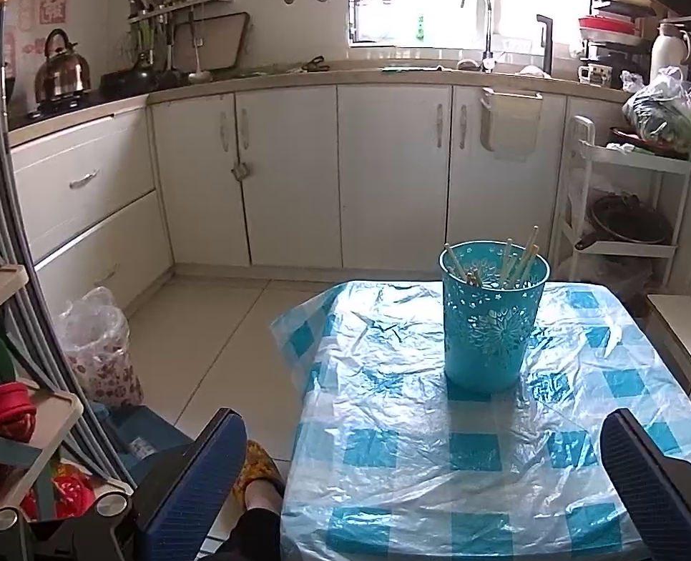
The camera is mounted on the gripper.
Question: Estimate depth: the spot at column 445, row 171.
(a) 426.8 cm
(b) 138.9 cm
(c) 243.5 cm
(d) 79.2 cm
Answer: b

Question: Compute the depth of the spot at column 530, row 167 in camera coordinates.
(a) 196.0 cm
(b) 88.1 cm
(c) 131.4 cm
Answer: c

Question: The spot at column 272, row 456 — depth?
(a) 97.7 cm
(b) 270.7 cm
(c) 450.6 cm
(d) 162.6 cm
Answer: a

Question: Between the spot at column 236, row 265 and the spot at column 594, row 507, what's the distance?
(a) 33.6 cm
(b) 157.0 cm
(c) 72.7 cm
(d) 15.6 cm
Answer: b

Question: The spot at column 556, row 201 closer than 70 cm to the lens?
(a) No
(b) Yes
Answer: a

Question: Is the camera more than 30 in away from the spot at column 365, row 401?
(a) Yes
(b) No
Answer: b

